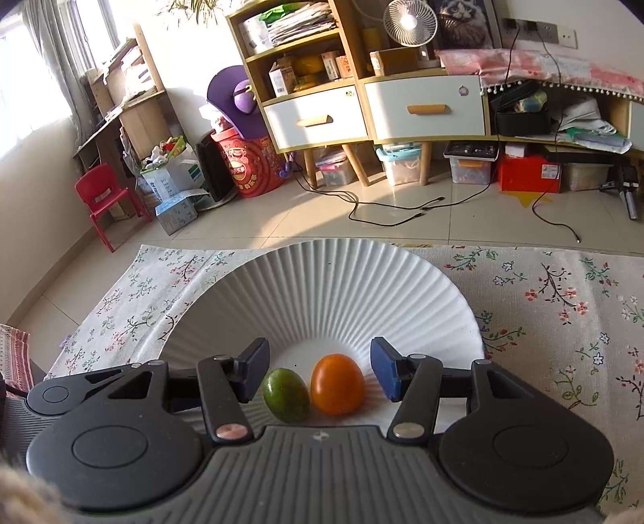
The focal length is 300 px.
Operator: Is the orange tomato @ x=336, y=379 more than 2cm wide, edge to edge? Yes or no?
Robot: Yes
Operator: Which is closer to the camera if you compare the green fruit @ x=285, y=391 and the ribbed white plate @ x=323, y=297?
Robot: green fruit
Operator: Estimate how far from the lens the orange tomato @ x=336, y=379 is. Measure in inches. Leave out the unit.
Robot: 6
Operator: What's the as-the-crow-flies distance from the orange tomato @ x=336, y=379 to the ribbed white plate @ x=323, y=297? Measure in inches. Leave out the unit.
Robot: 3
